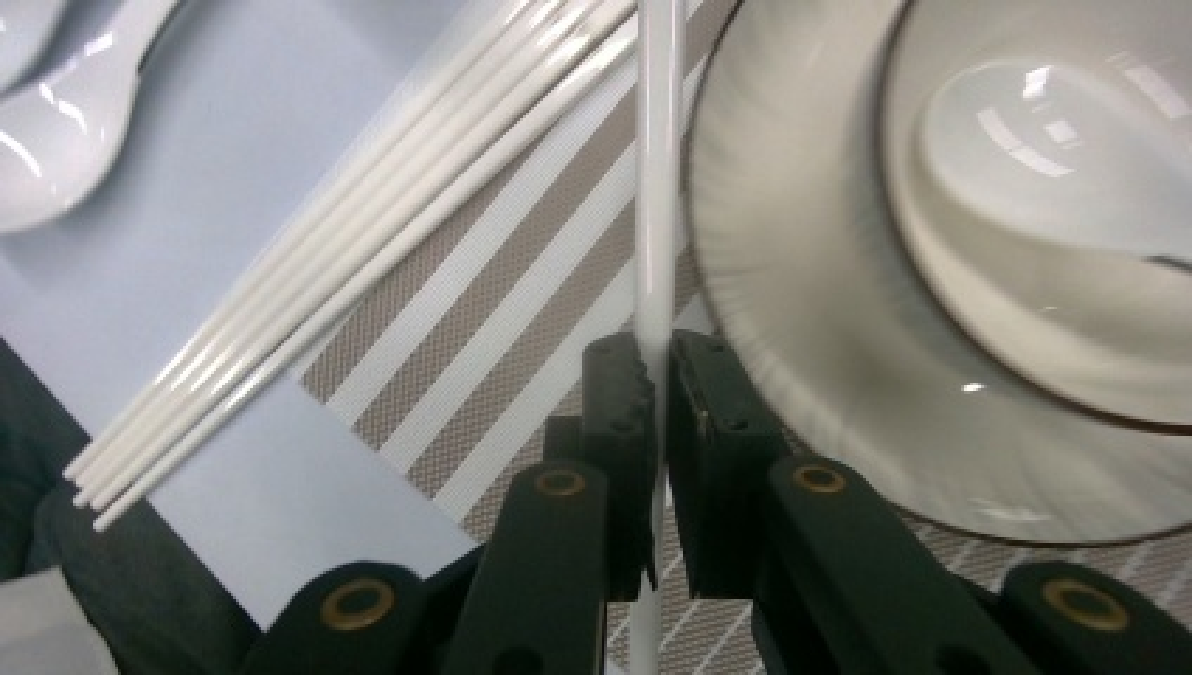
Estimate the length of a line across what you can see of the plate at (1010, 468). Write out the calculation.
Real size ≈ 15.4 cm
Edge pixels: (723, 37), (1058, 541)
Size in the image = √((1058 − 723)² + (541 − 37)²) = 605 px
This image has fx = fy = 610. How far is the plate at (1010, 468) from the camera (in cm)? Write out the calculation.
Distance from the camera = focal length × real size / size in the image = 610 × 15.4 / 605 = 15.5 cm
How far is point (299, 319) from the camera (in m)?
0.19
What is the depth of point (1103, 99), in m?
0.15
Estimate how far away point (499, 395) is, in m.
0.19
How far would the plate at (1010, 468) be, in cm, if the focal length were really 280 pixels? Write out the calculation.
Distance from the camera = focal length × real size / size in the image = 280 × 15.4 / 605 = 7.1 cm
